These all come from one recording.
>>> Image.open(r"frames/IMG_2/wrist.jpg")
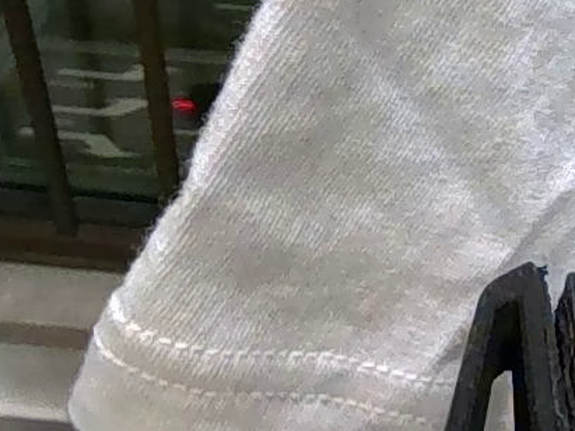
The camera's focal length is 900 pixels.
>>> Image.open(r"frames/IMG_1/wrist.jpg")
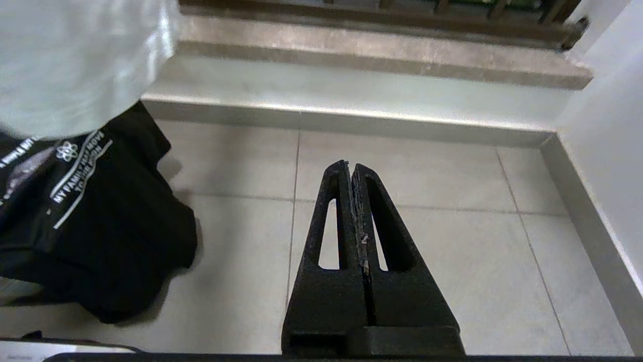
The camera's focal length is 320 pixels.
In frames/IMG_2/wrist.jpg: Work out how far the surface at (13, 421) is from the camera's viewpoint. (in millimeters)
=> 1252
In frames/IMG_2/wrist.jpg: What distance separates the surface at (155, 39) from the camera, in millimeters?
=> 969
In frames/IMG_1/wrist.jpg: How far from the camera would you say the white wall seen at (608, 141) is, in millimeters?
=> 750
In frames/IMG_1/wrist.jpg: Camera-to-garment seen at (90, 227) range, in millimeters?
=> 398
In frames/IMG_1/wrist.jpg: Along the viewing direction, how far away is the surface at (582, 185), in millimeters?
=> 810
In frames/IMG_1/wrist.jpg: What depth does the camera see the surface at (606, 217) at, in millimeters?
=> 749
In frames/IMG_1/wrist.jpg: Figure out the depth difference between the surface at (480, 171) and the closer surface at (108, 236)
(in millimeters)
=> 471
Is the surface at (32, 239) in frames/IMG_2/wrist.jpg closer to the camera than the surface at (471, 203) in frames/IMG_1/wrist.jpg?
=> no
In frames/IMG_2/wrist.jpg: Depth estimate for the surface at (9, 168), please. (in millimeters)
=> 1124
